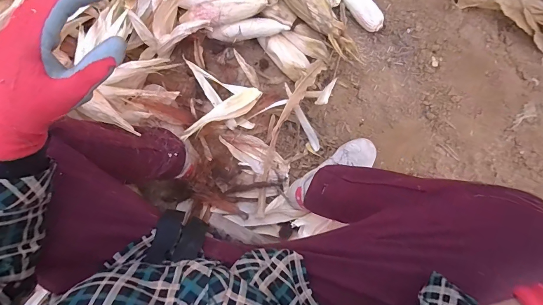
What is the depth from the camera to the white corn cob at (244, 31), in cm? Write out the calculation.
Edge pixels: (209, 37), (286, 24)
Real span parallel to the image plane: about 19.2 cm
Span in the image = sqrt((286 - 209)^2 + (37 - 24)^2) = 78 px
Focal length: about 310 px
Distance = focal length * real span / span in the image = 310 * 19.2 / 78 = 76.3 cm
